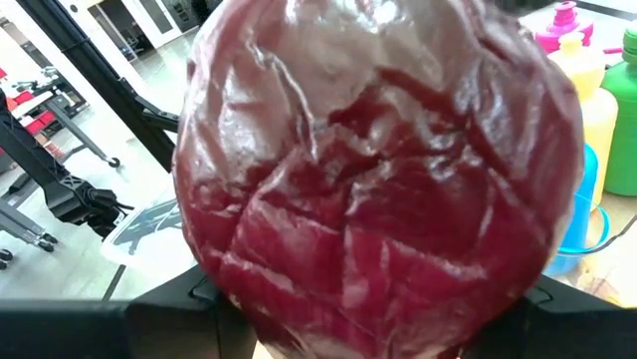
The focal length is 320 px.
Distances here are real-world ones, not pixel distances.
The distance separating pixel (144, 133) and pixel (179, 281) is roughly 58.0 centimeters.
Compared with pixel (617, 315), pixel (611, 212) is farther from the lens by 31.0 centimeters.
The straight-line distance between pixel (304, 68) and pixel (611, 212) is 44.2 centimeters.
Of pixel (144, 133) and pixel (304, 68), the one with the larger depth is pixel (144, 133).
